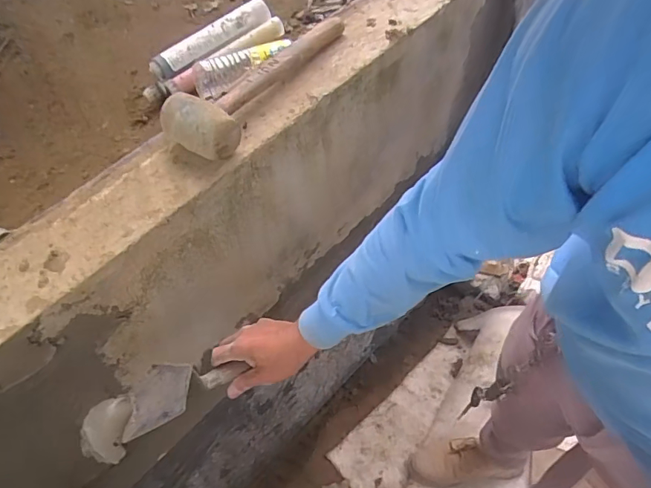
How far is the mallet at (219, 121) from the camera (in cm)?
62.8
